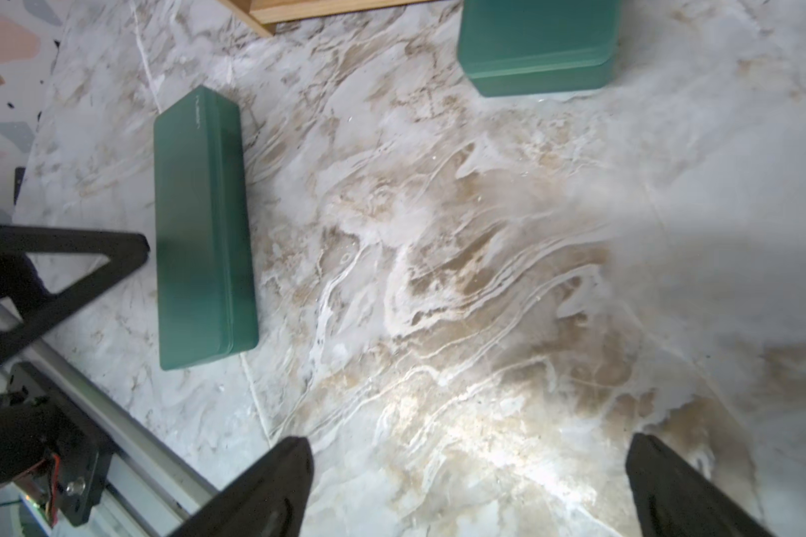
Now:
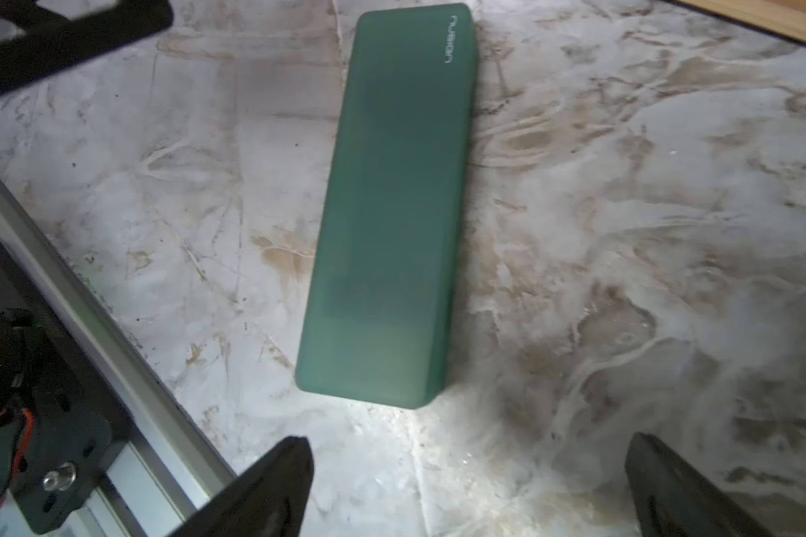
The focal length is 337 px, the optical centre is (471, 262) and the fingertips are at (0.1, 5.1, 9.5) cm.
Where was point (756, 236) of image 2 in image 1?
[403, 152]
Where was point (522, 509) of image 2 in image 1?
[310, 397]
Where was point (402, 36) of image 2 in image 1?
[175, 123]
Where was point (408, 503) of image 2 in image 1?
[253, 422]
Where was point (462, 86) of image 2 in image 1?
[207, 141]
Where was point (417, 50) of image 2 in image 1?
[182, 128]
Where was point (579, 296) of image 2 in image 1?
[317, 243]
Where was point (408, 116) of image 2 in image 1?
[187, 174]
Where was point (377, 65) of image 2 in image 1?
[166, 149]
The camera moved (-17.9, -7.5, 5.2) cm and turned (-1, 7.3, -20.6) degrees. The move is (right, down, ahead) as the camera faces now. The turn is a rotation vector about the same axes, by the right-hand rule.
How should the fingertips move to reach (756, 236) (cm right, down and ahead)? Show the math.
Same point in image 1: (403, 152)
Lens distortion: small
With the camera's turn undone = (403, 152) rotated by (1, -7.3, 20.6) degrees = (404, 117)
Parallax in x = 404 - 756 = -352 px
Pixels from centre = 404 - 471 = -67 px
Depth = (focal length * move right - pixels from centre * move ahead) / parallax = (337 * (-17.9) - (-67) * 5.2) / (-352) = (-6032.3 - (-348.4)) / (-352) = -5683.9 / (-352) = 16.1 cm
Right of the camera = (x - centre x) * depth / focal length = (756 - 471) * 16.1 / 337 = 13.6 cm
Down from the camera = (y - centre y) * depth / focal length = (236 - 262) * 16.1 / 337 = -1.2 cm
Offset = (right, down, depth) - fingertips = (13.6, -1.2, 16.1) - (0.1, 5.1, 9.5) = (13.5, -6.3, 6.6) cm
Between the fingers? no
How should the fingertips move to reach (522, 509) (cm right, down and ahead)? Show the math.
Same point in image 1: (310, 397)
Lens distortion: small
With the camera's turn undone = (310, 397) rotated by (1, -7.3, 20.6) degrees = (215, 323)
Parallax in x = 215 - 522 = -307 px
Pixels from centre = 215 - 471 = -256 px
Depth = (focal length * move right - pixels from centre * move ahead) / parallax = (337 * (-17.9) - (-256) * 5.2) / (-307) = (-6032.3 - (-1331.2)) / (-307) = -4701.1 / (-307) = 15.3 cm
Right of the camera ~ 2.3 cm
Down from the camera ~ 10.5 cm
Offset = (right, down, depth) - fingertips = (2.3, 10.5, 15.3) - (0.1, 5.1, 9.5) = (2.2, 5.4, 5.8) cm
Between the fingers? no
